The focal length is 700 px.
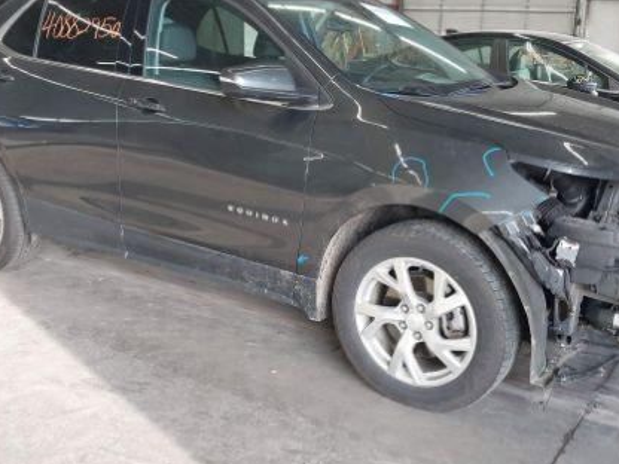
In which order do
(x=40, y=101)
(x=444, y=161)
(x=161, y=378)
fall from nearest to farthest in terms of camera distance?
(x=444, y=161), (x=161, y=378), (x=40, y=101)

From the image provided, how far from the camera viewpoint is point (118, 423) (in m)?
2.61

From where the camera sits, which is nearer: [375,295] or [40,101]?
[375,295]

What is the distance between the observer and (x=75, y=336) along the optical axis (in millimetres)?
3254

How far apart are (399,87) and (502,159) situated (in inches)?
24.1

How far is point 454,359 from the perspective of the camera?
262 cm

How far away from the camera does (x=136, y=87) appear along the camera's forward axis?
315 cm

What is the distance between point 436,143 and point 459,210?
258 mm

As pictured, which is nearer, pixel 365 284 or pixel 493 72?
pixel 365 284

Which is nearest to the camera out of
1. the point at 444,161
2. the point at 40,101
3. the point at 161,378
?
the point at 444,161

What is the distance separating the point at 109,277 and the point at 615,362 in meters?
2.65

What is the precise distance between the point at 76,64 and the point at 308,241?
1.54 meters

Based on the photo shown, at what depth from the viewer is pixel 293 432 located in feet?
8.48

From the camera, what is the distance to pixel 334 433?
258 centimetres

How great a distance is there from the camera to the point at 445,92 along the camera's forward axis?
2889 millimetres

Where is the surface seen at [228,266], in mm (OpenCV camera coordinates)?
(-355, 151, 3074)

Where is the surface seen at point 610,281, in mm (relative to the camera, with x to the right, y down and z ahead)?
(1061, 174, 2462)

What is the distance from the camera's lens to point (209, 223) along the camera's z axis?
3.06 metres

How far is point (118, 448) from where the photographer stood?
2461mm

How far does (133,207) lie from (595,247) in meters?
2.02

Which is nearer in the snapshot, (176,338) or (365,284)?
(365,284)

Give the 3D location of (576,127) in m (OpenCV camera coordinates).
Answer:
(0.98, -0.39, 2.54)

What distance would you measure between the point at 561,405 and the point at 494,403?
0.27 meters
